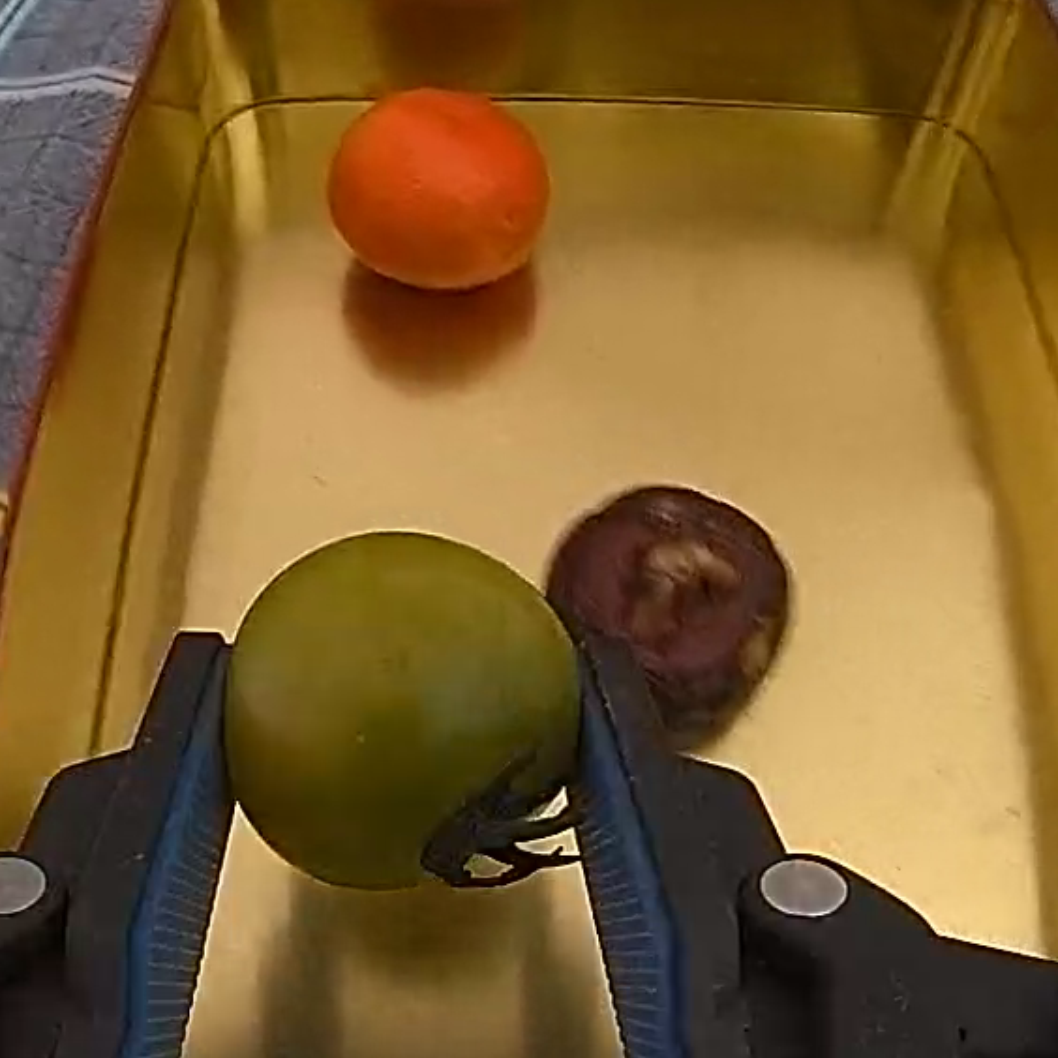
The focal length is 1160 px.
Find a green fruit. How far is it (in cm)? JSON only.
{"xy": [394, 674], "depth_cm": 10.5}
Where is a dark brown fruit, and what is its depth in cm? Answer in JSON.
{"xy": [666, 573], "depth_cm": 15.7}
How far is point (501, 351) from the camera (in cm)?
21.5
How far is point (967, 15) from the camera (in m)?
0.215
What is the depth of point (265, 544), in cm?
19.5
